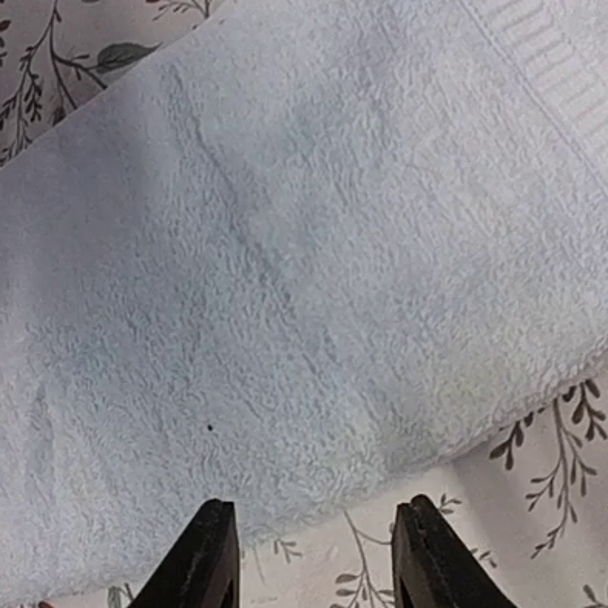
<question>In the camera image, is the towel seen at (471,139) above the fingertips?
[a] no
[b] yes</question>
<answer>[b] yes</answer>
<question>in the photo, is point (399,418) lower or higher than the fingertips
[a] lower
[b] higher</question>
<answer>[b] higher</answer>
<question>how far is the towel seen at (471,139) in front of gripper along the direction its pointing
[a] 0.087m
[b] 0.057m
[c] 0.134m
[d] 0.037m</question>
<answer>[a] 0.087m</answer>
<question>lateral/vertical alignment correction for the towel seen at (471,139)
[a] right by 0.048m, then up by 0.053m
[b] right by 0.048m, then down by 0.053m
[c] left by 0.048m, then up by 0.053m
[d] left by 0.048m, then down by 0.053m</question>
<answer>[a] right by 0.048m, then up by 0.053m</answer>
